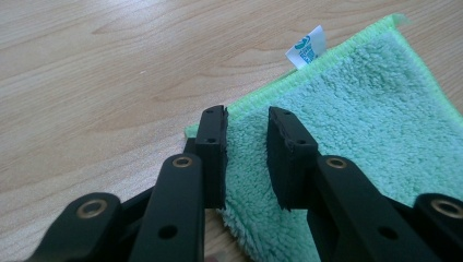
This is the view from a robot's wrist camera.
What vertical direction in the picture is the green cloth at 364,96 from the white tag, up or down?
Answer:
down
Which way should someone move the white tag so it appears centred left-to-right in the photo, with the camera unchanged?
Answer:
left
In this wrist photo, which way must the green cloth at 364,96 be shifted sideways to sit at the horizontal centre?
Answer:
left
